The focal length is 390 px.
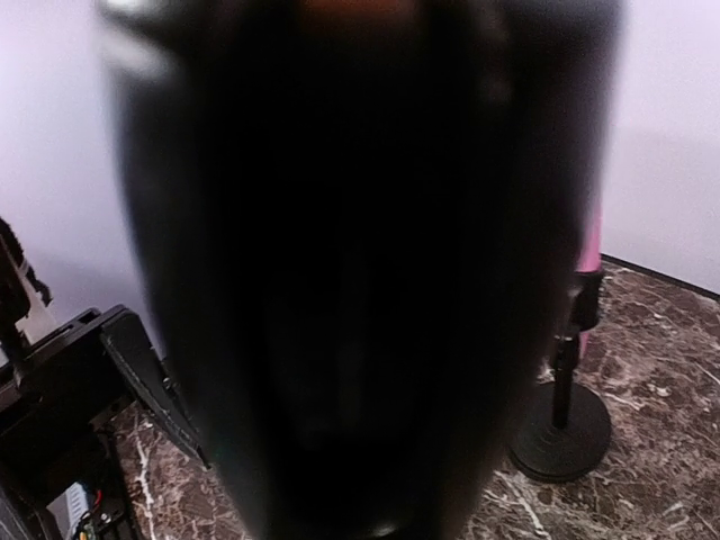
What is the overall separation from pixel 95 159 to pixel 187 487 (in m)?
0.512

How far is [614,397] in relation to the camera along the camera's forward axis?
32.6 cm

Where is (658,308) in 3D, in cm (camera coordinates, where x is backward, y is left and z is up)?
(-37.7, -38.9, -4.8)

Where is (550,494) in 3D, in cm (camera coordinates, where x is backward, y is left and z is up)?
(-7.3, -4.8, -5.3)

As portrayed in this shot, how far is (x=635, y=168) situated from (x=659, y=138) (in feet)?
0.186

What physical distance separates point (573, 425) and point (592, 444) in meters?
0.028

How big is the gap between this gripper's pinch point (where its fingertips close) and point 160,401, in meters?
0.090

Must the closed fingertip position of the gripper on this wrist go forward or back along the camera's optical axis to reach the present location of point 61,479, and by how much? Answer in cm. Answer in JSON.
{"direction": "forward", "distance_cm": 4.4}

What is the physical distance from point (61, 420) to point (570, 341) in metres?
0.304

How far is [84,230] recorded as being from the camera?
1.752 feet

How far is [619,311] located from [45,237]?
84.6 cm

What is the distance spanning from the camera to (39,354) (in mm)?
135

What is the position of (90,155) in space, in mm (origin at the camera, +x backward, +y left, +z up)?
(-507, 419, 186)

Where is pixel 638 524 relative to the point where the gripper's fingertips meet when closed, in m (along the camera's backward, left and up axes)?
(0.047, -0.054, 0.004)

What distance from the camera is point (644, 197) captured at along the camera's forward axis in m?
0.397

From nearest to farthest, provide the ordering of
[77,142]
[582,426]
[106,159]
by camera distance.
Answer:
[582,426] < [77,142] < [106,159]

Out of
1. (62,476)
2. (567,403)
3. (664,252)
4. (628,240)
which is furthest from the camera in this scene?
(628,240)

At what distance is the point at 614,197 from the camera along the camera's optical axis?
435mm

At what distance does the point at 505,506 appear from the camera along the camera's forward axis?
11.43 inches

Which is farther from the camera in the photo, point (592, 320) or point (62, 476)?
point (592, 320)

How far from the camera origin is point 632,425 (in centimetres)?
29.4

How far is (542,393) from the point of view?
1.155 feet

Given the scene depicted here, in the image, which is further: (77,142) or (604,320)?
(77,142)

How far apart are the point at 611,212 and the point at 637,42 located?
24.0 cm

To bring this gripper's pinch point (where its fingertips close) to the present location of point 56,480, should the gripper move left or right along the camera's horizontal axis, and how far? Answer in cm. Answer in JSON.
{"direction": "left", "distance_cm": 14.9}

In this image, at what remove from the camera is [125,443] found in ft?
1.602
